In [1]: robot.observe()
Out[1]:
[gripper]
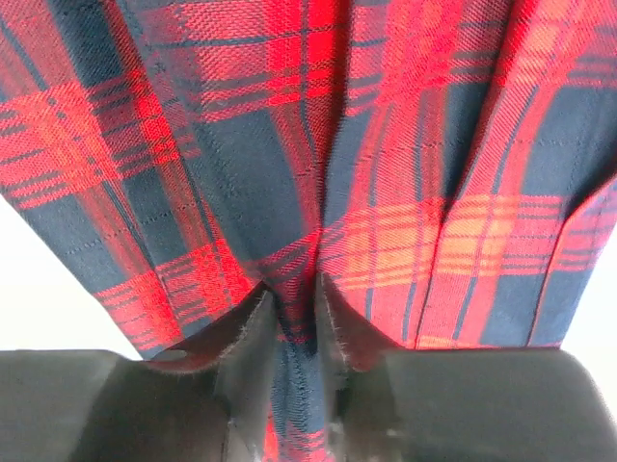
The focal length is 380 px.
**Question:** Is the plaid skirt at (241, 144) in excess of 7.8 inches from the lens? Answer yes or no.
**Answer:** No

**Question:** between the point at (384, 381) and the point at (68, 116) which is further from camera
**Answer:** The point at (68, 116)

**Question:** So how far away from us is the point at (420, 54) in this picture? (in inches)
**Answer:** 5.1 inches

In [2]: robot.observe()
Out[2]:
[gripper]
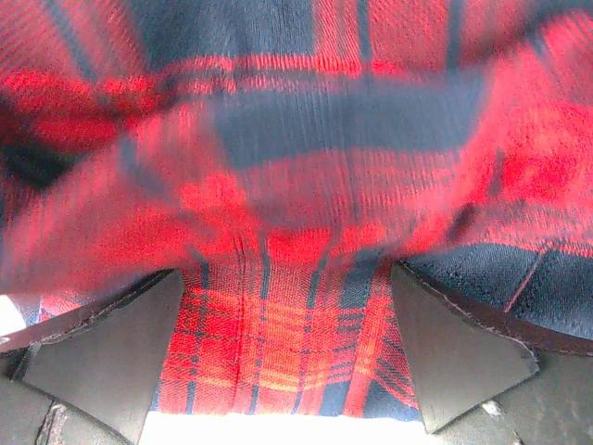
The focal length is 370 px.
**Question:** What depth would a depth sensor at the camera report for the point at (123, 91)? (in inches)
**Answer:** 4.8 inches

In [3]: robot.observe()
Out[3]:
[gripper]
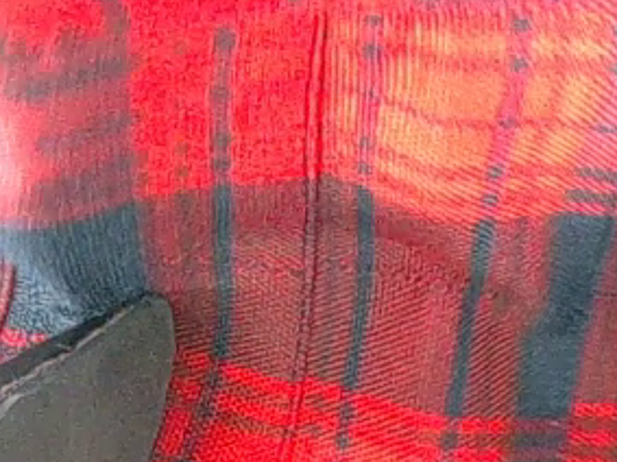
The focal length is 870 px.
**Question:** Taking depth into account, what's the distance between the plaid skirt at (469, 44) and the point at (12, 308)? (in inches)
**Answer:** 3.4 inches

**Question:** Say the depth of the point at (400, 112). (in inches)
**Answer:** 5.5 inches

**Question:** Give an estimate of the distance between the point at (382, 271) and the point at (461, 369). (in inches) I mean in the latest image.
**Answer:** 0.9 inches

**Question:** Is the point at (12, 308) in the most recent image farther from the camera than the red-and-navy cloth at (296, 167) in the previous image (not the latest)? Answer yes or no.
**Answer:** Yes

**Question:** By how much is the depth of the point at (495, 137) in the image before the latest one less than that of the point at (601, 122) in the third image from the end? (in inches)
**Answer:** 1.0 inches

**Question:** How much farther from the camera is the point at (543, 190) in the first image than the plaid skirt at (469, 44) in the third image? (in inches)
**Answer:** 1.1 inches

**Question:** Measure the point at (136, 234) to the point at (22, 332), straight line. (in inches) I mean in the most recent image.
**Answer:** 1.0 inches

